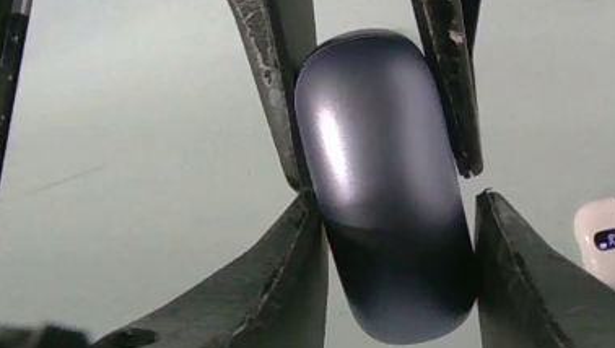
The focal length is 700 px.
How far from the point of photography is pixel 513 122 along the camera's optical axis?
0.463 meters

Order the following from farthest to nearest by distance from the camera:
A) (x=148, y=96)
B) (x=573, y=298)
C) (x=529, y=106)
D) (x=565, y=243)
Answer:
(x=148, y=96) → (x=529, y=106) → (x=565, y=243) → (x=573, y=298)

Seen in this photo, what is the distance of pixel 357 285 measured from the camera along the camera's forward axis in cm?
13.2

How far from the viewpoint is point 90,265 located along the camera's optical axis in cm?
48.2

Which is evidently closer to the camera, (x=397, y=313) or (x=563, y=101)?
(x=397, y=313)

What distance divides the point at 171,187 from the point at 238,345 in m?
0.422

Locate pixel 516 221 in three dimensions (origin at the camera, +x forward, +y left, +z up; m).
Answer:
(0.120, -0.037, -0.008)

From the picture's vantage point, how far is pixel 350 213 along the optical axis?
0.418ft

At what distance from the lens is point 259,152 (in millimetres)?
485

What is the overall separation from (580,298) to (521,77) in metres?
0.410

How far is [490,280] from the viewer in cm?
11.9

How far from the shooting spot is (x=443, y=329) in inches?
5.21

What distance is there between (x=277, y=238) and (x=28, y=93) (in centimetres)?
45.6

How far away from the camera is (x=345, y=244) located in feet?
0.428

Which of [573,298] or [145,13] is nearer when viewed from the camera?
[573,298]

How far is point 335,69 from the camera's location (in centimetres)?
12.5

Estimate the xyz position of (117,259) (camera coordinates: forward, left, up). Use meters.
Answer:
(0.480, 0.120, -0.054)

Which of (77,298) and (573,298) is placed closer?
(573,298)

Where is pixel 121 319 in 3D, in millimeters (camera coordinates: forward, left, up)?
(469, 115, -91)

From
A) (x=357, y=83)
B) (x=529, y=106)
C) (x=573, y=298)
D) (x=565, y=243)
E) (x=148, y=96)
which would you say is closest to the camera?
(x=573, y=298)

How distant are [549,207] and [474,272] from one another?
0.335 meters

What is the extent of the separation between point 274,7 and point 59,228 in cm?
39.8

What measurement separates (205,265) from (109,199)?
0.268 ft
